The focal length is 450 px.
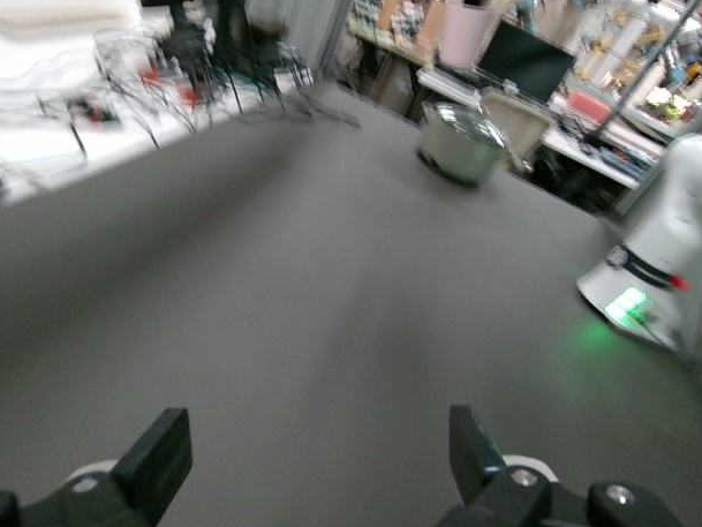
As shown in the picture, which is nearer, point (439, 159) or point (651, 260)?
point (651, 260)

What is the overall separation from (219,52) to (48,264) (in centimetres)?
87.7

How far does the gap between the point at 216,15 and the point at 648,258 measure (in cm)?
120.0

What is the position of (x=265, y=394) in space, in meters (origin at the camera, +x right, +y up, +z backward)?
(-0.096, -0.148, -0.499)

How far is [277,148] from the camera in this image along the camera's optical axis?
1009 millimetres

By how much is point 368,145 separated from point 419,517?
0.987 metres

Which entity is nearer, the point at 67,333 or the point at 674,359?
the point at 67,333

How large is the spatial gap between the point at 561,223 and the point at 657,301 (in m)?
0.485

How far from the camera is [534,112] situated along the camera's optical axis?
222.9cm

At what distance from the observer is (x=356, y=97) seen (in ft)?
5.200

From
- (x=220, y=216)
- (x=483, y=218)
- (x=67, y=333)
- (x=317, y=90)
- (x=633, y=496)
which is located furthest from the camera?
(x=317, y=90)

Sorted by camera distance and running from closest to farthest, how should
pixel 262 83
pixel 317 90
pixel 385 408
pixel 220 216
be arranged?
pixel 385 408, pixel 220 216, pixel 262 83, pixel 317 90

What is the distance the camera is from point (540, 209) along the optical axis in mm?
1392

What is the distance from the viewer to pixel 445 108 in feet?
4.238

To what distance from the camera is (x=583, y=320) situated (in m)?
0.926

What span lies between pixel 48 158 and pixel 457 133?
94.6 cm

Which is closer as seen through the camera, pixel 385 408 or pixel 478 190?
pixel 385 408

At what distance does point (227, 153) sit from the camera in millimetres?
902

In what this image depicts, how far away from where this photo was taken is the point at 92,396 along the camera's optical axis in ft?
1.393

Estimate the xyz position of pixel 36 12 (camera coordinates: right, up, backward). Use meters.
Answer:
(-0.766, 0.611, -1.082)

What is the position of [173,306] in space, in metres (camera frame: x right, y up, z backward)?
(-0.219, -0.053, -0.547)

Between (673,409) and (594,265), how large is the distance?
478 millimetres

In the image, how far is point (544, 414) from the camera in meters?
0.650
